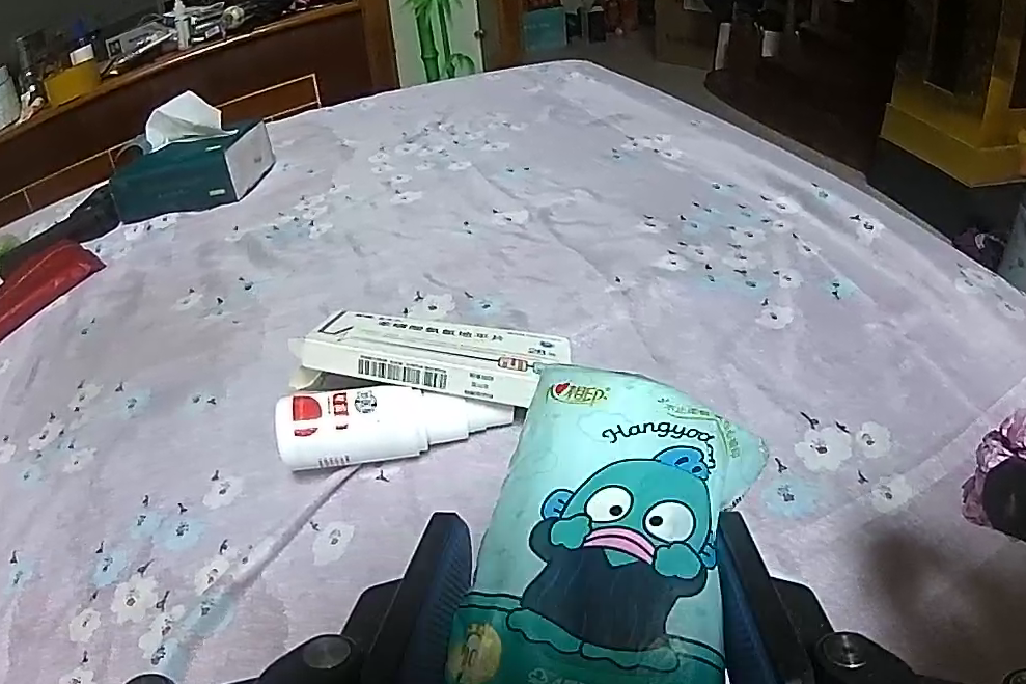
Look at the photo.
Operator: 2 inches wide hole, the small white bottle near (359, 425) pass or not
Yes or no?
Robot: yes
